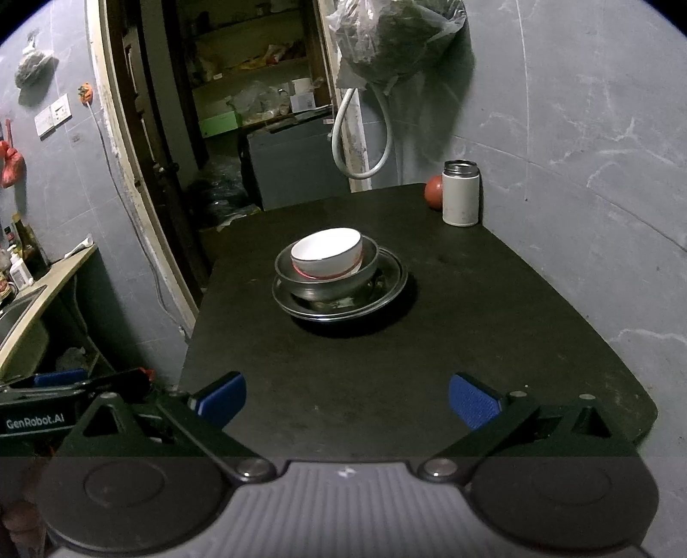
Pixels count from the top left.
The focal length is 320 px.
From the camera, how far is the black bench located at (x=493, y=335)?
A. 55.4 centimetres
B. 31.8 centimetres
B. 31.8 centimetres
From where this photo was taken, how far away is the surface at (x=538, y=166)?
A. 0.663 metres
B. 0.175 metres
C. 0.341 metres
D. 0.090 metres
C. 0.341 metres
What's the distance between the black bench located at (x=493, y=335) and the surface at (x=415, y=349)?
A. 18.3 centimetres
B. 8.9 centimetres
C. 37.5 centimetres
B. 8.9 centimetres
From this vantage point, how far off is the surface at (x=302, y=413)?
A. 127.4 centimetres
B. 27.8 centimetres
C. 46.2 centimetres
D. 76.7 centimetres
B. 27.8 centimetres
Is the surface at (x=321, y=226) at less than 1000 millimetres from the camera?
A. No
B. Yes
B. Yes
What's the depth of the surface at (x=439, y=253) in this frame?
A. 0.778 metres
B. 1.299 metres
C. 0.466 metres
C. 0.466 metres
